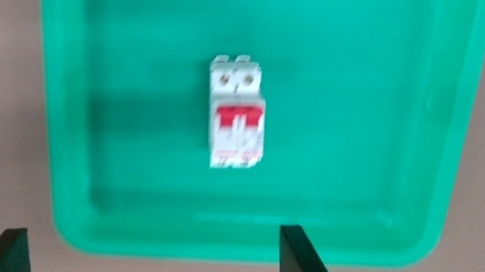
The distance separating the breaker from the fingertips is 146 mm.
The lateral move that lines the hand up with the green tray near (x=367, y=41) is 163 mm right.
